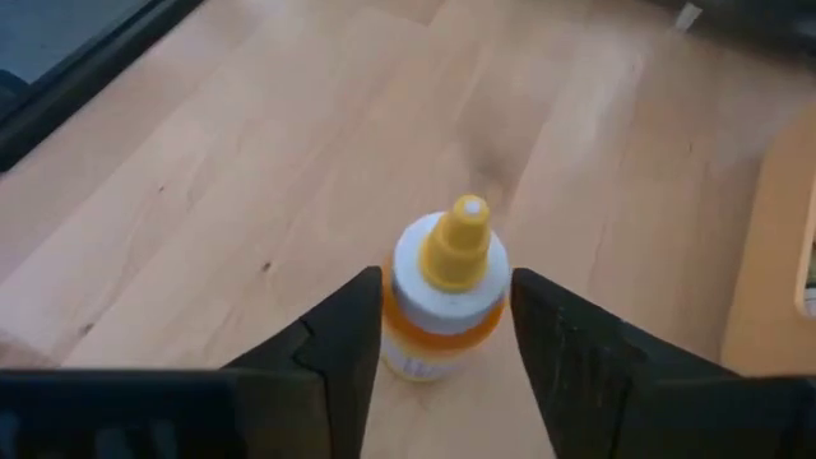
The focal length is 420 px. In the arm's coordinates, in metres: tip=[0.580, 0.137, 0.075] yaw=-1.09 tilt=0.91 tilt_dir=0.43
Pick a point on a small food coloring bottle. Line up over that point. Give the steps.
Small food coloring bottle: at (444, 300)
Going straight down, the gripper lands at: (446, 298)
Gap right in the picture ≈ -0.002 m
Gap up in the picture ≈ -0.004 m
Picture right, in the arm's axes = (cos(yaw), sin(yaw)) = (cos(-1.09), sin(-1.09)) = (0.462, -0.887)
Picture up, in the arm's axes = (-sin(yaw), cos(yaw)) = (0.887, 0.462)
Move = gap right · picture right + gap up · picture up = -0.002 · (0.462, -0.887) + (-0.004) · (0.887, 0.462) = (-0.004, 0.000) m
New position = tip + move = (0.580, 0.137) + (-0.004, 0.000) = (0.576, 0.137) m
Length of the move = √((-0.004)² + 0.000²) = 0.004 m
Already lined up (within 0.02 m)? 0.004 < 0.02, so yes
